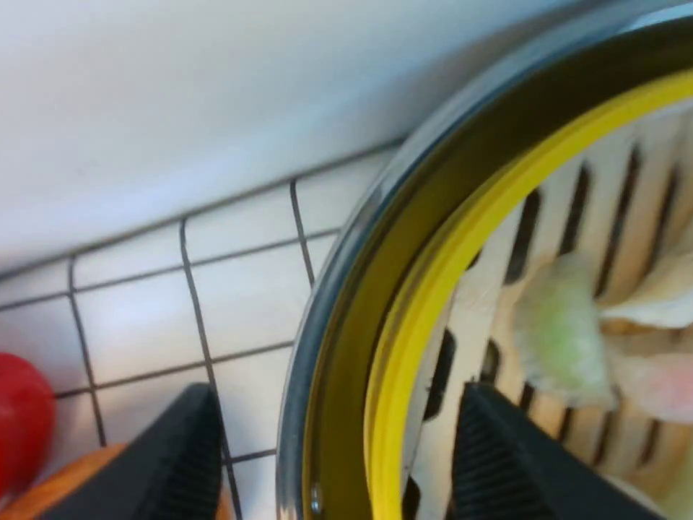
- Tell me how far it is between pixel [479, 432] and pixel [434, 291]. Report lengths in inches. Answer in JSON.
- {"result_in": 2.8}
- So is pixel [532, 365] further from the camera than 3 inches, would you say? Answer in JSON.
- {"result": true}
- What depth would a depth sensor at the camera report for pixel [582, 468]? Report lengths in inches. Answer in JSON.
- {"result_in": 3.4}
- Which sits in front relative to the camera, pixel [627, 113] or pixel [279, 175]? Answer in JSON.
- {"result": "pixel [627, 113]"}
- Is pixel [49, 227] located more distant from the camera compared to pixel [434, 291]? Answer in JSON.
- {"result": true}
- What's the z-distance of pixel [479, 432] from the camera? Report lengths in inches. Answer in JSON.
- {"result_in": 4.0}
